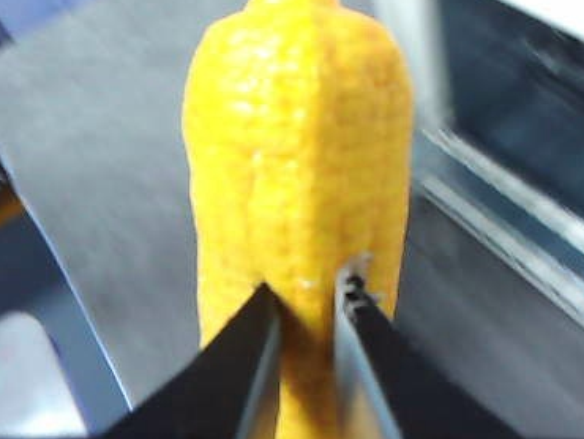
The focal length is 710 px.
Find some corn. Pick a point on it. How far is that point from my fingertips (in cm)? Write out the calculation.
Where the fingertips would meet: at (310, 302), depth: about 13.4 cm
Corn: at (295, 105), depth: about 11.5 cm
Ahead = object depth - fingertip depth = 11.5 - 13.4 = -1.9 cm
Right of the fingertips: about -0.2 cm
Down from the fingertips: about -3.6 cm
Distance = sqrt(ahead^2 + right^2 + down^2) = sqrt((-1.9)^2 + (-0.2)^2 + (-3.6)^2) = 4.1 cm
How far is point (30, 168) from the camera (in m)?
0.636
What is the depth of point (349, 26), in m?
0.122
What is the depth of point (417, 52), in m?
0.443
